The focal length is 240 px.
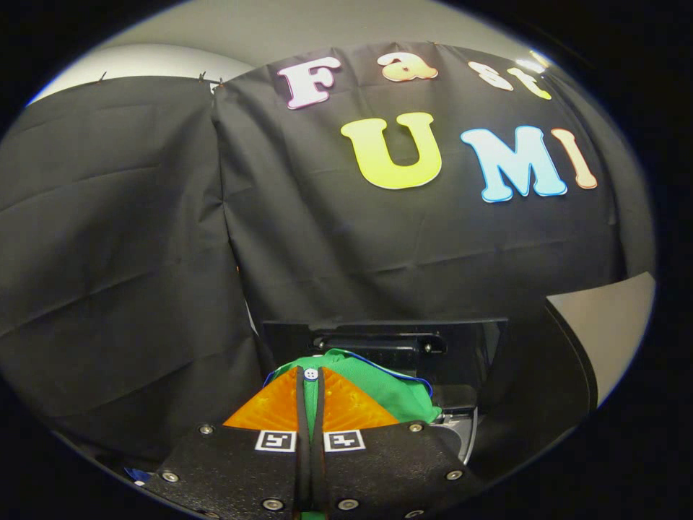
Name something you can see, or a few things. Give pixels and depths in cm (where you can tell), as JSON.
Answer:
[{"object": "dark washing machine", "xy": [385, 344], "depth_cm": 29.6}, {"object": "pale wall strip", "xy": [619, 325]}, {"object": "green garment", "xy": [382, 386]}]

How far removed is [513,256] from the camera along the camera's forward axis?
65.8cm

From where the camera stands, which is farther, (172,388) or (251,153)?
(251,153)

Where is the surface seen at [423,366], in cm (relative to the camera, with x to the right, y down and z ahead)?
(11.6, 17.3, 29.7)

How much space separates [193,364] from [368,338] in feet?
2.040

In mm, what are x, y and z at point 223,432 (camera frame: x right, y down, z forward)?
(-43, 75, 56)

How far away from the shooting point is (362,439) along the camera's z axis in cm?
6.2

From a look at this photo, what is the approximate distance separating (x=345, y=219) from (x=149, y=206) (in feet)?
2.050

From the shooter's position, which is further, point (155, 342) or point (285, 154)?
point (285, 154)

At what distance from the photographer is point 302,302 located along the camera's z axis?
0.775 meters

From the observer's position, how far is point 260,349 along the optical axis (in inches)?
29.68

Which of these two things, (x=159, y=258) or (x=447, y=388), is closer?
(x=447, y=388)

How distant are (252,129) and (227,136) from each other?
0.103 meters

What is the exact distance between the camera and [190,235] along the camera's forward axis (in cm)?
61.5

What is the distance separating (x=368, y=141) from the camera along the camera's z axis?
27.95 inches

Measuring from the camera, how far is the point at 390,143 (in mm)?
705

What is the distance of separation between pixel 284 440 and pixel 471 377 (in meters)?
0.340

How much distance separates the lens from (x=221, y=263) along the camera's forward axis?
26.80 inches
